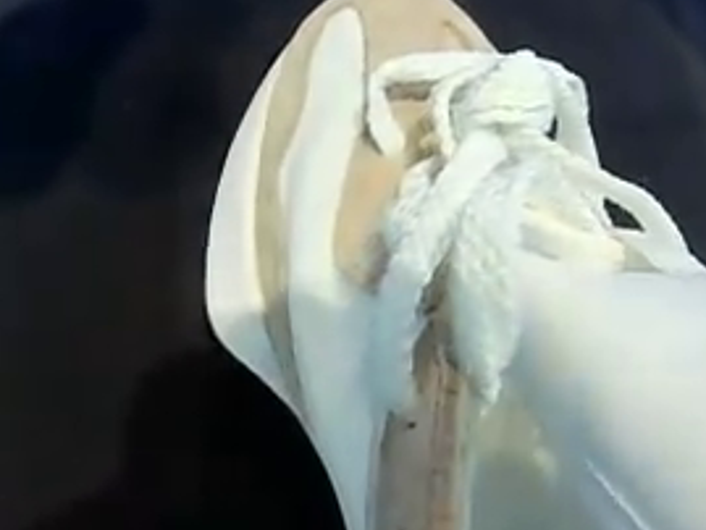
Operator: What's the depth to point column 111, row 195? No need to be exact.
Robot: 21 centimetres.
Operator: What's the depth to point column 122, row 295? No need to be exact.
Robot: 20 centimetres.
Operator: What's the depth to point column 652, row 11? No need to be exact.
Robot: 28 centimetres.
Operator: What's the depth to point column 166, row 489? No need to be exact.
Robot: 18 centimetres.
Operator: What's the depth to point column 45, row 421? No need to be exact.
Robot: 18 centimetres.
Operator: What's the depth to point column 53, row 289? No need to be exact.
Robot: 20 centimetres.
